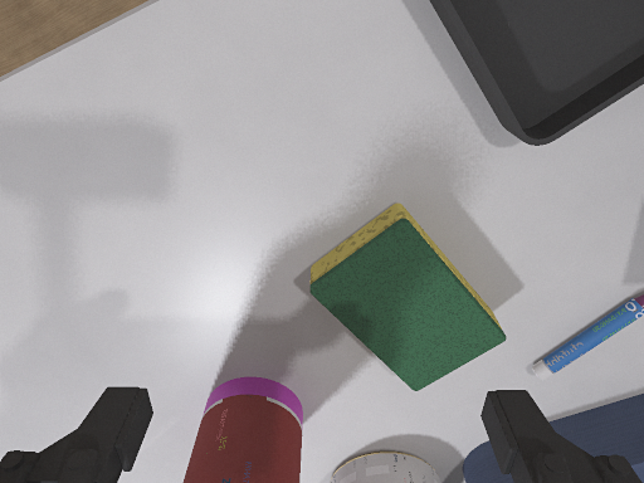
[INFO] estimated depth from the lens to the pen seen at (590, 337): 26.7 cm
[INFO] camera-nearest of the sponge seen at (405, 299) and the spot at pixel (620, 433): the sponge seen at (405, 299)
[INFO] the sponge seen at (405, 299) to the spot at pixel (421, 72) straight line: 11.1 cm
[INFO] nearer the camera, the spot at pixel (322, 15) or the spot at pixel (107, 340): the spot at pixel (322, 15)
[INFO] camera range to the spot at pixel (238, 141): 22.1 cm
